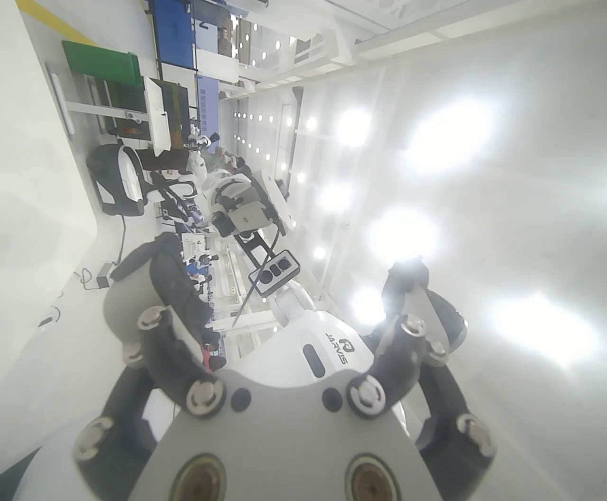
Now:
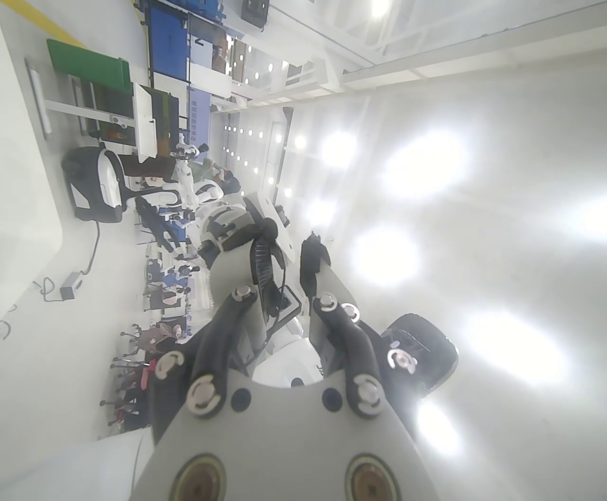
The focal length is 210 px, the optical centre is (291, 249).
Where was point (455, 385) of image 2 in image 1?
[478, 367]
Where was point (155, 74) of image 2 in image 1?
[163, 65]
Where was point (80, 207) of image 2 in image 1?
[106, 203]
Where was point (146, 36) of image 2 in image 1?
[151, 26]
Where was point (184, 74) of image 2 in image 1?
[191, 61]
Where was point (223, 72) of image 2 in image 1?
[229, 55]
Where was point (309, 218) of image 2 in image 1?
[323, 204]
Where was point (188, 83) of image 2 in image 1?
[195, 71]
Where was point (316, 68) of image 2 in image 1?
[326, 41]
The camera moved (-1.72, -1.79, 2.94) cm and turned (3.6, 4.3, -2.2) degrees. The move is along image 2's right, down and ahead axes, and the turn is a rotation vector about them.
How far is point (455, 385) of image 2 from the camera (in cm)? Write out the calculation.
Match in image 1: (478, 367)
Lens distortion: small
With the camera's turn undone = (478, 367) rotated by (-3.6, -4.3, 2.2) degrees = (453, 384)
Parallax in x = 453 − 455 = -2 px, too small to triangulate
Depth ≈ 520.7 cm
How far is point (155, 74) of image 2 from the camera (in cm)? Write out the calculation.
Match in image 1: (163, 65)
Lens distortion: small
With the camera's turn undone = (163, 65) rotated by (-3.6, -4.3, 2.2) degrees = (155, 74)
Parallax in x = 155 − 155 = 0 px, too small to triangulate
Depth ≈ 591.8 cm
